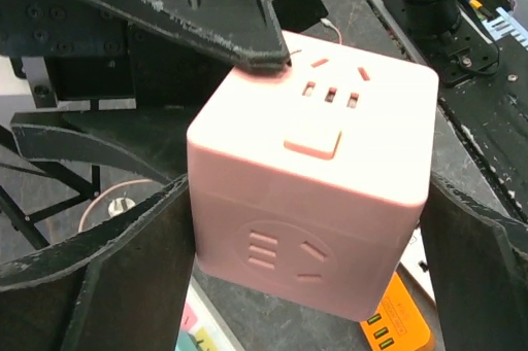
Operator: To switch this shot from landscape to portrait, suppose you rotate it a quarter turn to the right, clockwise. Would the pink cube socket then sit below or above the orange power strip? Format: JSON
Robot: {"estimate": "above"}
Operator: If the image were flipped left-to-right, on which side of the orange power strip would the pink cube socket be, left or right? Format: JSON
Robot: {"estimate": "right"}
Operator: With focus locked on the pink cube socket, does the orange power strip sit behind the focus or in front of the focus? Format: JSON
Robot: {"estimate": "behind the focus"}
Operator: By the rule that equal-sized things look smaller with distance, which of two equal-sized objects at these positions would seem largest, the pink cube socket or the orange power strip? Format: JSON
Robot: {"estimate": "the pink cube socket"}
